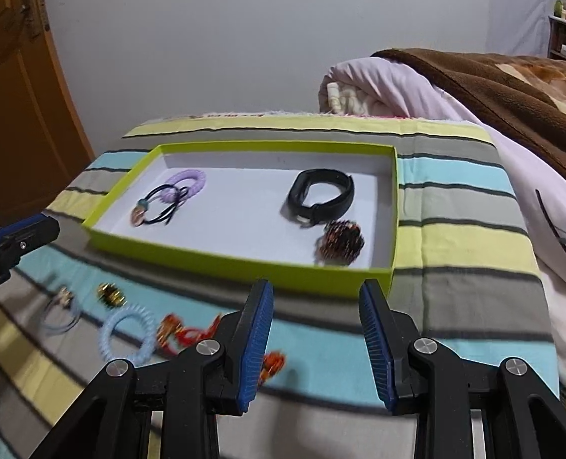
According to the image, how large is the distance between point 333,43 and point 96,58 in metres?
1.056

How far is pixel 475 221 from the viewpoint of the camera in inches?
8.83

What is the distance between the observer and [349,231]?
8.61 inches

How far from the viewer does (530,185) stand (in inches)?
11.79

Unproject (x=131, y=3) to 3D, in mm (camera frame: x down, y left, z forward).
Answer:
(-886, 646, 882)

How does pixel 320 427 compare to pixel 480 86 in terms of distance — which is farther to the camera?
pixel 480 86

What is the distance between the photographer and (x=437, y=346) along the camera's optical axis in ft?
0.242

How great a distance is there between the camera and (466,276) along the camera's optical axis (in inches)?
7.48

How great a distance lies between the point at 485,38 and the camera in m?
1.212

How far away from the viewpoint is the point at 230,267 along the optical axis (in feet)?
0.696

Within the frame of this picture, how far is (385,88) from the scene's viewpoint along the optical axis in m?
0.528

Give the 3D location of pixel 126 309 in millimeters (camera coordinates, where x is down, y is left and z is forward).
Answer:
(65, 126, 219)

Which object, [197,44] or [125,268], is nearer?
[125,268]

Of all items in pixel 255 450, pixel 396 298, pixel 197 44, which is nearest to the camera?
pixel 255 450

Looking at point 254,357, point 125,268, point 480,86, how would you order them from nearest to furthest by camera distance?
point 254,357 → point 125,268 → point 480,86

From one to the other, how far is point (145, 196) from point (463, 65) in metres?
0.647

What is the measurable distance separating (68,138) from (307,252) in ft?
3.509

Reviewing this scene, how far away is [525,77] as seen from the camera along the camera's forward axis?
1.634 ft

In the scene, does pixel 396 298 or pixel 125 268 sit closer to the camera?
pixel 396 298

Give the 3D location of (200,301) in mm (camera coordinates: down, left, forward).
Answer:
(54, 62, 222)

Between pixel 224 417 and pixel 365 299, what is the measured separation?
12.1 centimetres

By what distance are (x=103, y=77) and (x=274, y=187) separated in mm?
1255

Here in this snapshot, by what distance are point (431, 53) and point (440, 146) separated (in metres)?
0.406
